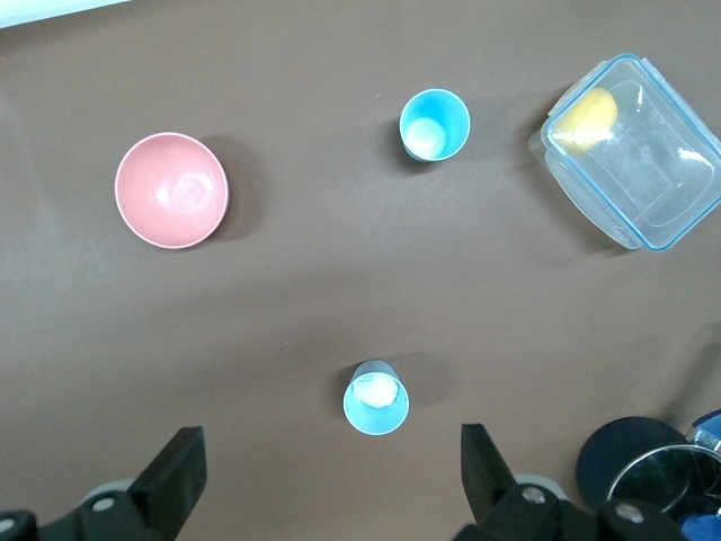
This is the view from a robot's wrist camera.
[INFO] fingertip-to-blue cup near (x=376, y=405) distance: 41.7 cm
